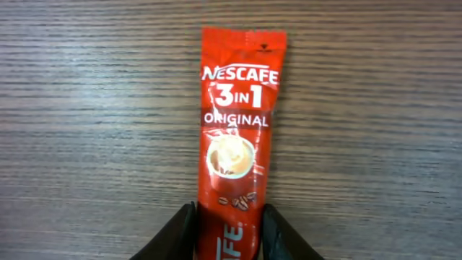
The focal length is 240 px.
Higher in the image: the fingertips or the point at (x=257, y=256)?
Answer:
The fingertips
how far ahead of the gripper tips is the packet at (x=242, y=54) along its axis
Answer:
2.0 centimetres
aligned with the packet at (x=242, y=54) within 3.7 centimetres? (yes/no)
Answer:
No
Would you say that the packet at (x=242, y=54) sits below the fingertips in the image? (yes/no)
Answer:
No
